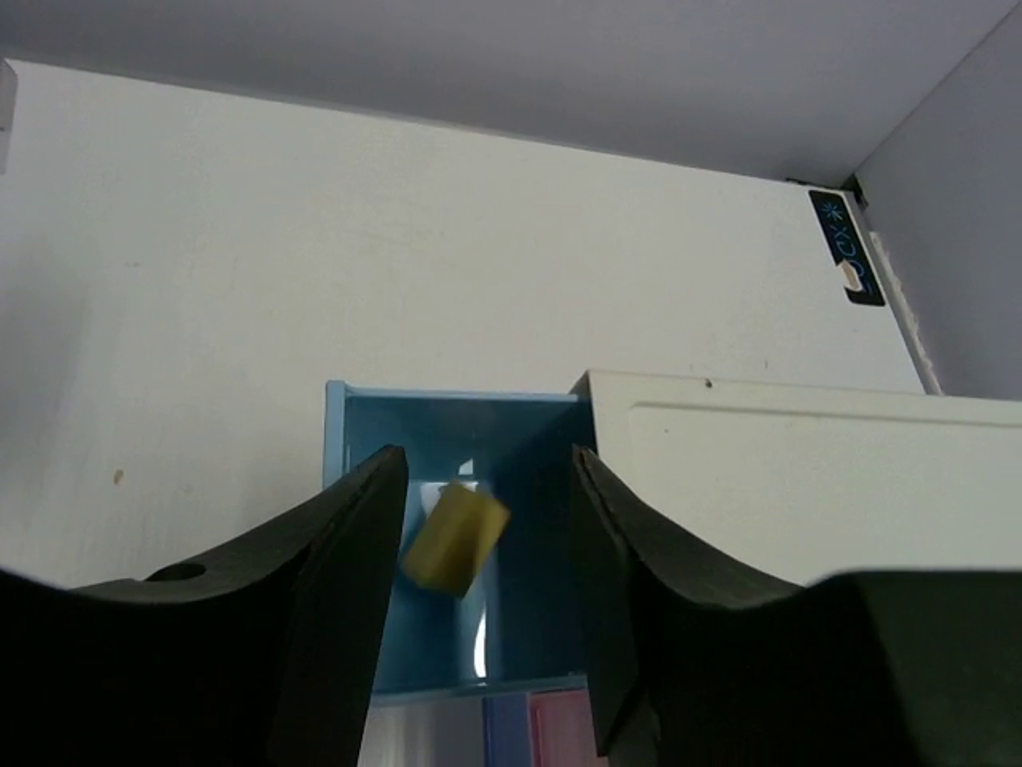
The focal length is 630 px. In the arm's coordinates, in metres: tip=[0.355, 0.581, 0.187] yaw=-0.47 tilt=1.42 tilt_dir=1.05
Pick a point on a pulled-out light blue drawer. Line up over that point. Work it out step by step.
Pulled-out light blue drawer: pixel (455, 401)
Spot straight below the gripper: (452, 513)
Offset right in the image ≈ -0.005 m
Offset up in the image ≈ 0.020 m
Image right, in the arm's axes = (cos(yaw), sin(yaw)) = (cos(-0.47), sin(-0.47)) = (0.892, -0.453)
Image up, in the arm's axes = (-sin(yaw), cos(yaw)) = (0.453, 0.892)
Move = offset right × image right + offset up × image up = -0.005 × (0.892, -0.453) + 0.020 × (0.453, 0.892) = (0.005, 0.020) m
Target = tip + move = (0.355, 0.581) + (0.005, 0.020) = (0.360, 0.601) m
Distance to move = √(0.005² + 0.020²) = 0.021 m
Lined up to begin with (within 0.02 m)? 0.021 ≥ 0.02, so no
